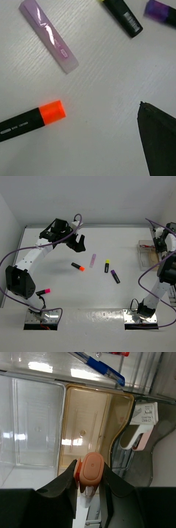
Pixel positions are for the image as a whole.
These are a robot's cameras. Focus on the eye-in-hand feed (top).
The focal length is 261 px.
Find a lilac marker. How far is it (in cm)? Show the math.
Location: (48, 35)
Endpoints: (23, 0), (72, 70)
Span in pixels = sqrt((72 - 23)^2 + (70 - 0)^2) = 85 px
Real span ≈ 11.8 cm
Distance from the camera = focal length * real span / span in pixels = 261 * 11.8 / 85 = 36.2 cm
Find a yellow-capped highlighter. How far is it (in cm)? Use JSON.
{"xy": [115, 5], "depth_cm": 38.6}
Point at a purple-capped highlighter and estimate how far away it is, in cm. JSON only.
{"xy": [174, 18], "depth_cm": 40.9}
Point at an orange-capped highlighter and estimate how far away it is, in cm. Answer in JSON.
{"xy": [27, 121], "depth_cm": 35.0}
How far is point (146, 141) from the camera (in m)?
0.132
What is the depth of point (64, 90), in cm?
37.8
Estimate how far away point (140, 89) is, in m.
0.407
